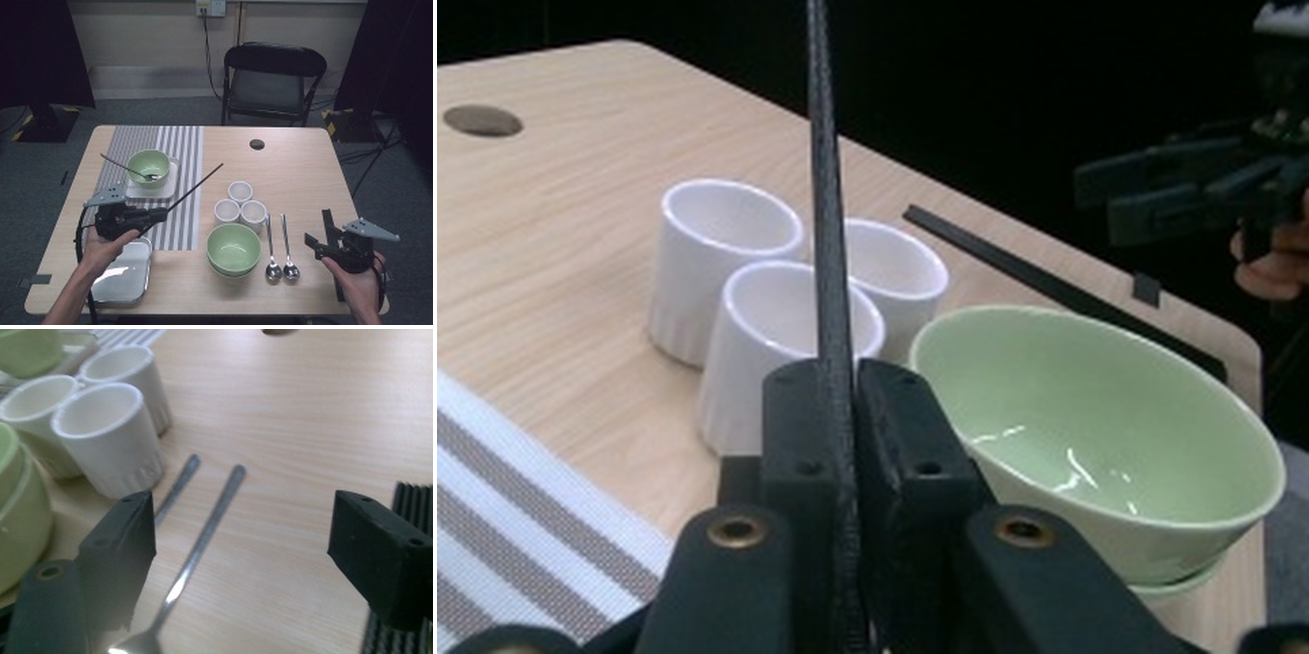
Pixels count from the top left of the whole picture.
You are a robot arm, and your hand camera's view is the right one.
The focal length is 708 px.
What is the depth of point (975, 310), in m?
0.277
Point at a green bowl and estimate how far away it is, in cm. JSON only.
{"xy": [1102, 431], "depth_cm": 28.9}
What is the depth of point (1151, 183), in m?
0.406
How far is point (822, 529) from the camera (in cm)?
7.7
